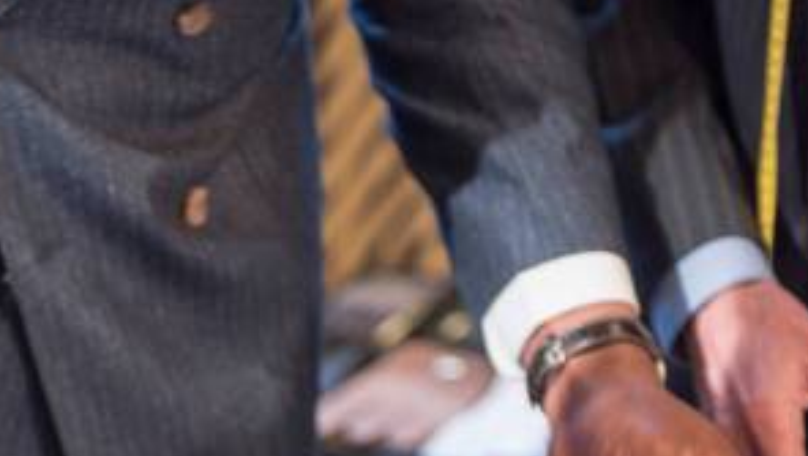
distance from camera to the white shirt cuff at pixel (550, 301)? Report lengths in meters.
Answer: Roughly 1.536m.
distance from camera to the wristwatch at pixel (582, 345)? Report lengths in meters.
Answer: Roughly 1.517m.
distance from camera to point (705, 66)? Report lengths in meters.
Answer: Roughly 1.622m.
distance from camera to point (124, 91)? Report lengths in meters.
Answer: Roughly 1.513m.
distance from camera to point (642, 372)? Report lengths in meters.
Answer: Roughly 1.506m.
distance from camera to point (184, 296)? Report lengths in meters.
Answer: Roughly 1.596m.
